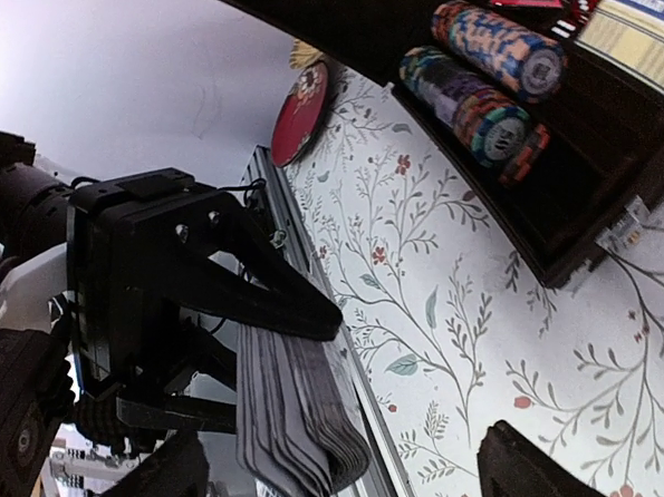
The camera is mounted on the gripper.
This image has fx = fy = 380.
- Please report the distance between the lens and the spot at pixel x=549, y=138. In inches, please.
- about 6.6 inches
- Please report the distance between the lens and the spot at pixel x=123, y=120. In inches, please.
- about 22.5 inches
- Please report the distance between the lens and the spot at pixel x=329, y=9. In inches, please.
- about 9.9 inches
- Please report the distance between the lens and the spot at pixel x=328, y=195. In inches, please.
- about 15.9 inches
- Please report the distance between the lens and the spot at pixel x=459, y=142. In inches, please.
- about 8.3 inches
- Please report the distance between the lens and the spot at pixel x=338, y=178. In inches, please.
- about 15.5 inches
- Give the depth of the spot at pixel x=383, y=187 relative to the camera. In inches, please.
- about 12.7 inches
